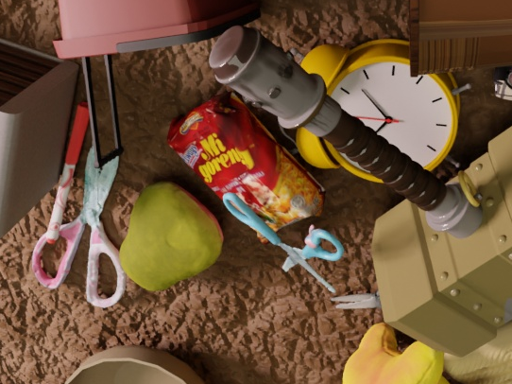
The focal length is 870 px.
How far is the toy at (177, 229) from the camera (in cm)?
77.1
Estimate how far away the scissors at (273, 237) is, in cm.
70.6
